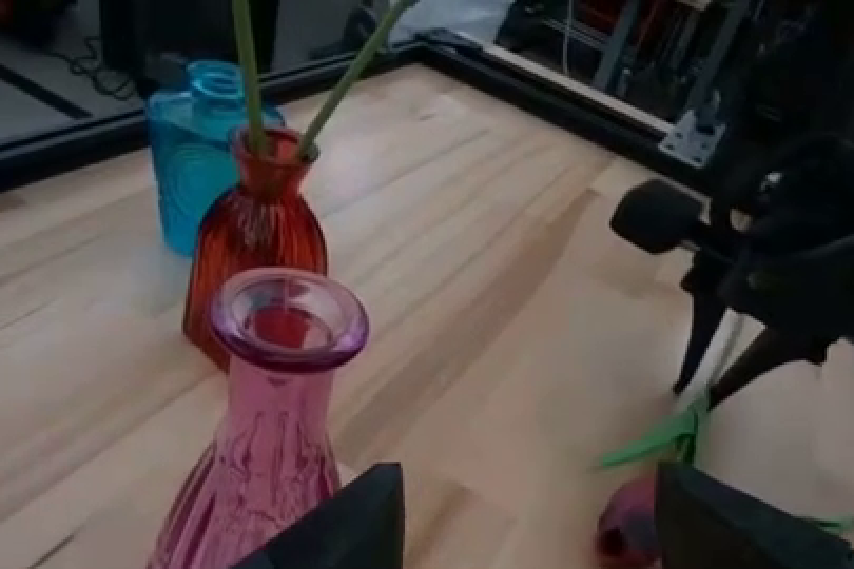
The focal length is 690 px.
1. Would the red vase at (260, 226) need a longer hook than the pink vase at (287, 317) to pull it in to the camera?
yes
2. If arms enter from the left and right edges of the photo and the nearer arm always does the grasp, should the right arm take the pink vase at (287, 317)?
no
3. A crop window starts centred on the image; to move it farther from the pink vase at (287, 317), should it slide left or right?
right
